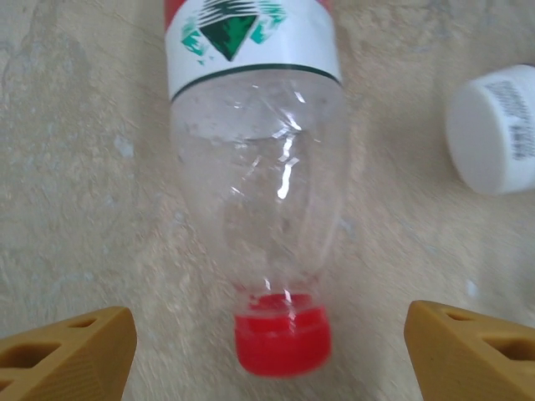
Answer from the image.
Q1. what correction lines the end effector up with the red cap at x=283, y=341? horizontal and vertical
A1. Right by 0.2 inches, then down by 0.3 inches

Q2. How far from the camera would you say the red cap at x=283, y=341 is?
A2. 3.8 inches

